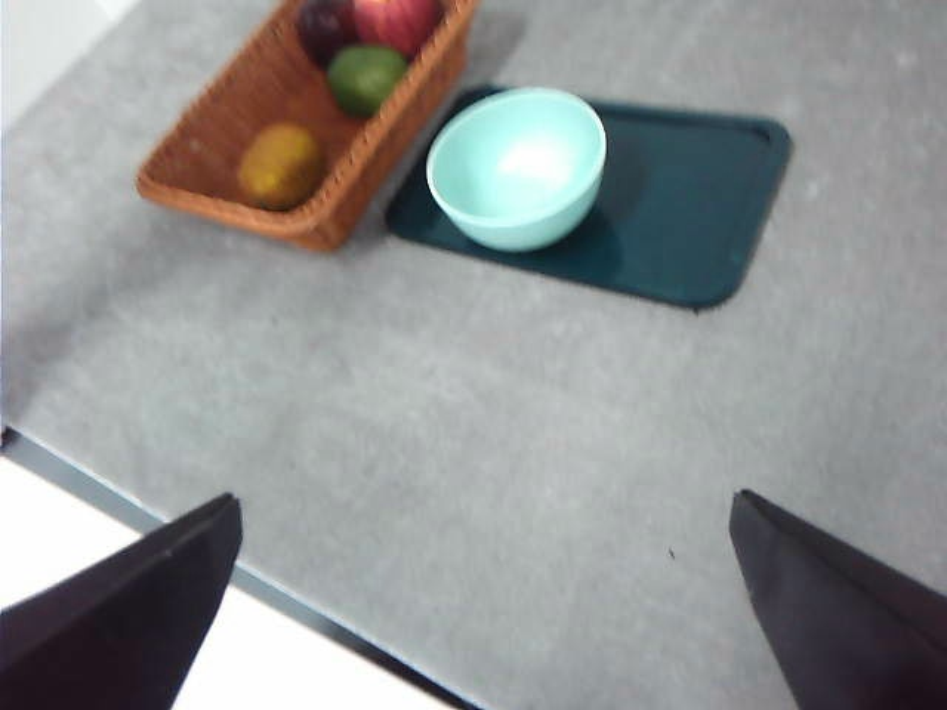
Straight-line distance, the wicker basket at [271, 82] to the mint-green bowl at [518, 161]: 26 centimeters.
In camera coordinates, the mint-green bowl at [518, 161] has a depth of 50 centimeters.
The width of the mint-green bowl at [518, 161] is 12 centimeters.
